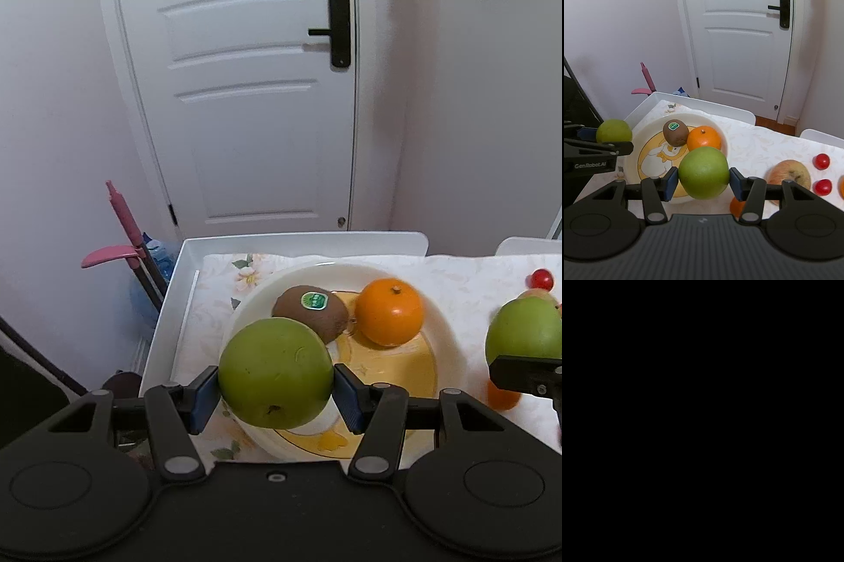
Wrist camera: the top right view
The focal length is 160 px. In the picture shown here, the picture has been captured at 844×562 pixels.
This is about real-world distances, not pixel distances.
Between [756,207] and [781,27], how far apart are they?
1.089 meters

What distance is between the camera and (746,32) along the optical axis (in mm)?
884

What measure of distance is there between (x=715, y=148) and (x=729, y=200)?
14.2 centimetres

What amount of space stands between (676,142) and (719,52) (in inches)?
41.57

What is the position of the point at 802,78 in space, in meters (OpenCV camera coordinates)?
(0.711, -0.432, 0.935)

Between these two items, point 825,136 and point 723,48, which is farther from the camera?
point 723,48

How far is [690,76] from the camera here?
54.26 inches

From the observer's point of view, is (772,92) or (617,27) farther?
(772,92)

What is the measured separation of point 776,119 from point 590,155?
1442mm

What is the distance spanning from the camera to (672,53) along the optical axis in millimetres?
1060

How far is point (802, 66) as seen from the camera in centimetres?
86.4

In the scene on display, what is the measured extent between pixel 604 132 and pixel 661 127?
166mm

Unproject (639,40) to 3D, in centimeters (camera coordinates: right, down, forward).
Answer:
(-38.2, -58.2, 76.1)

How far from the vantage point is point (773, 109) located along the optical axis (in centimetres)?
127.4

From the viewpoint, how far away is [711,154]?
0.428 ft

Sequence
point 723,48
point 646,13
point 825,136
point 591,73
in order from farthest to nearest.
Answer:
1. point 723,48
2. point 646,13
3. point 591,73
4. point 825,136

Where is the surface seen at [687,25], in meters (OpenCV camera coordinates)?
(-0.128, -0.874, 0.996)

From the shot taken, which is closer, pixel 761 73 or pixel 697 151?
pixel 697 151

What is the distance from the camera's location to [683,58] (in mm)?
1201

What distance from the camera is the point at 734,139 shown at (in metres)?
0.322

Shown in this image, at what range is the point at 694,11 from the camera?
35.09 inches

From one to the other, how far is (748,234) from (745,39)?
1171mm

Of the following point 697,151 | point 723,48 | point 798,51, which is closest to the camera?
point 697,151
